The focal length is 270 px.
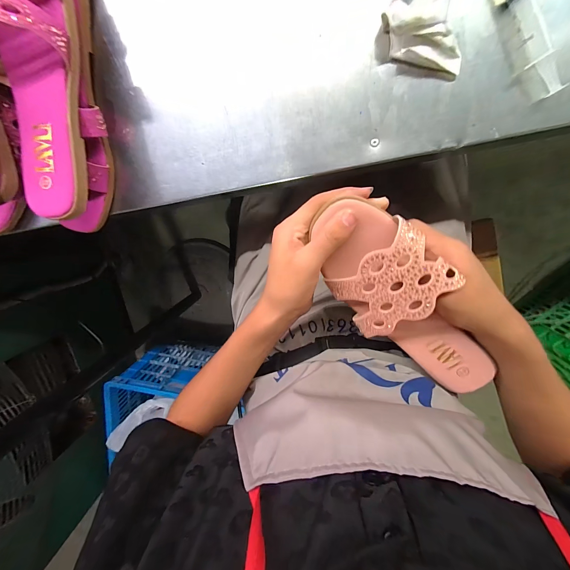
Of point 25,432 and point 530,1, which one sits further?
point 25,432

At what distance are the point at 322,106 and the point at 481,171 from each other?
102.4 cm

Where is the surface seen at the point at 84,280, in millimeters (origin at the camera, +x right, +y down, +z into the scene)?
(-768, -18, 1044)

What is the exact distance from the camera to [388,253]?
9.13 inches

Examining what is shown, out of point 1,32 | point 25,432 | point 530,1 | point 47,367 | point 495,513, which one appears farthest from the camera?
point 47,367

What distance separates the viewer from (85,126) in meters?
0.272

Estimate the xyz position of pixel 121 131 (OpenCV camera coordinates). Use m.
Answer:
(-0.185, -0.173, 0.308)

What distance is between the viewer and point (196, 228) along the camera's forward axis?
3.691 ft

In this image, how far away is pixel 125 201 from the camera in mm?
346

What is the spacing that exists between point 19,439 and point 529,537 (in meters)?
0.664

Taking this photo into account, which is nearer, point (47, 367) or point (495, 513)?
point (495, 513)

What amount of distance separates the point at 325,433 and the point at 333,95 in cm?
31.2

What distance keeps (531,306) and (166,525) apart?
4.336ft

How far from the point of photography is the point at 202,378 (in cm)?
32.7

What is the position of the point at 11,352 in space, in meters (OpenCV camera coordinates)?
(-0.816, 0.202, 0.813)

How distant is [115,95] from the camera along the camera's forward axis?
11.84 inches

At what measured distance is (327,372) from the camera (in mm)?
273

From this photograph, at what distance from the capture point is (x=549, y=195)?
953mm

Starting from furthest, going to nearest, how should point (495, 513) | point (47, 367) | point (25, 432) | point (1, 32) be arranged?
point (47, 367) → point (25, 432) → point (1, 32) → point (495, 513)

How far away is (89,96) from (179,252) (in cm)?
87.0

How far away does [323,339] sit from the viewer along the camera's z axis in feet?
1.200

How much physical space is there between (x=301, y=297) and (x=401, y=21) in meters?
0.250

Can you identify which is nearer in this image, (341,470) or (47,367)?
(341,470)
